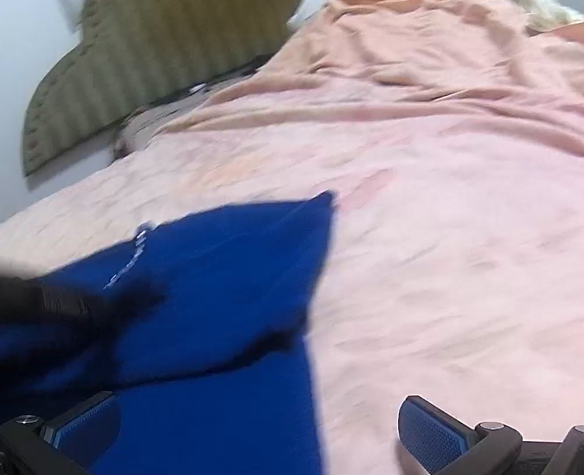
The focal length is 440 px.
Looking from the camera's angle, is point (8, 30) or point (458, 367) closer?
point (458, 367)

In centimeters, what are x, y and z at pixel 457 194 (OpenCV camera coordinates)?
(11.7, -3.3, 29.2)

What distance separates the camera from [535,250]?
22.4cm

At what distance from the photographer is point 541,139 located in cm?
31.9

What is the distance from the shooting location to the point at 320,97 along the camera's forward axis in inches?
21.50

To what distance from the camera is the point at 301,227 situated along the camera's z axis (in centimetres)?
30.5

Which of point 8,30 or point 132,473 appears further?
point 8,30

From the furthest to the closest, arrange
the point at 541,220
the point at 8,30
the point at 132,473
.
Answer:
the point at 8,30 > the point at 541,220 > the point at 132,473

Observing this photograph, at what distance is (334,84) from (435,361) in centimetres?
49.0

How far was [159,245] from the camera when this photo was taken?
0.37 m

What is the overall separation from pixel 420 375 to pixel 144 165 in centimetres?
58.4

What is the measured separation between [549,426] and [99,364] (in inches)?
9.39

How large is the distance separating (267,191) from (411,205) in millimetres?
143

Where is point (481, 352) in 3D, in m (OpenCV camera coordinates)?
(0.087, 0.050, 0.181)

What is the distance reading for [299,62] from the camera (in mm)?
756

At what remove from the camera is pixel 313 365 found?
207 millimetres

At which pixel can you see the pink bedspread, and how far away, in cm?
(505, 230), 24.6 cm

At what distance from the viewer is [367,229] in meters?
0.29
